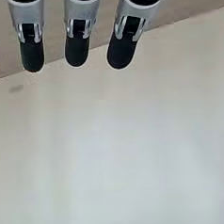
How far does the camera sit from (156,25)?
37.9cm

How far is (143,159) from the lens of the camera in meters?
0.358

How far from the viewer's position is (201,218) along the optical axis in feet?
1.057

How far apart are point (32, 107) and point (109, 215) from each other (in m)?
0.188

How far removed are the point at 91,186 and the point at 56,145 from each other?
0.250ft

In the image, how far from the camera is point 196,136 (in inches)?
13.41

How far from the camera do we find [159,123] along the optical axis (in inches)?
14.07

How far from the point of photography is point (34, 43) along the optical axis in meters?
0.159

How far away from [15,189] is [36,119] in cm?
11.3

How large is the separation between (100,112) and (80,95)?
0.123 feet

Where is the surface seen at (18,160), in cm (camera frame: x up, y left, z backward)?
(-7.4, 13.9, -43.3)

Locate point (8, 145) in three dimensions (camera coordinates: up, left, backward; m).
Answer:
(-0.052, 0.160, -0.444)

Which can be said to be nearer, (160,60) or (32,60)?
(32,60)

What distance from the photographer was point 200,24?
35.3 centimetres

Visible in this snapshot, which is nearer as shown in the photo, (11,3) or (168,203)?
(11,3)

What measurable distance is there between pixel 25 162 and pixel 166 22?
259 millimetres

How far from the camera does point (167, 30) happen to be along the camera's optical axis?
366 mm

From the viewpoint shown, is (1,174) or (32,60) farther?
(1,174)

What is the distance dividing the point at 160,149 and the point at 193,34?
127 millimetres

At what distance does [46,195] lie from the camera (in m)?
0.404

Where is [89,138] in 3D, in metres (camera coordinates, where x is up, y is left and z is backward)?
(-0.035, 0.029, -0.390)
